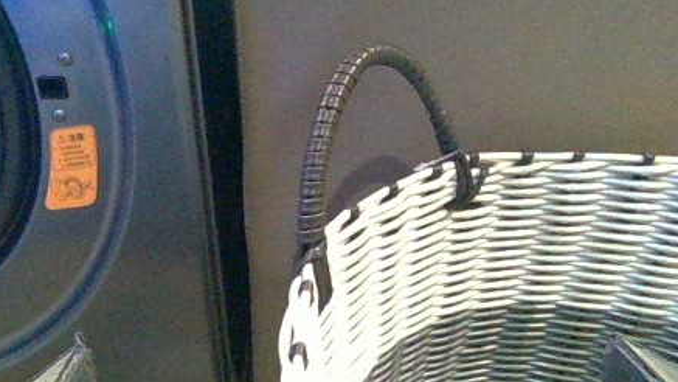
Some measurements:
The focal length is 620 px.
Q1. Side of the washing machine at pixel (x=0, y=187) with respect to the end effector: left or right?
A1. left

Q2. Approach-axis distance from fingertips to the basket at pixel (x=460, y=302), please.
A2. 25.8 centimetres

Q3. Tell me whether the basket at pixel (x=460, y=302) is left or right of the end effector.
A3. right

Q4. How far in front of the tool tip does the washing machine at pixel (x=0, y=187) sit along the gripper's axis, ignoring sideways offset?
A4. 32.1 centimetres

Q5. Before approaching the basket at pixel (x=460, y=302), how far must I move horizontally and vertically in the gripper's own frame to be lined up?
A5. right 11.1 centimetres, down 18.9 centimetres

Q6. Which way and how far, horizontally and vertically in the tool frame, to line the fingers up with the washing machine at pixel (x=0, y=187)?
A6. left 21.4 centimetres, down 13.5 centimetres

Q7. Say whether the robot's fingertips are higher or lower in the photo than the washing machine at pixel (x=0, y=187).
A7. lower

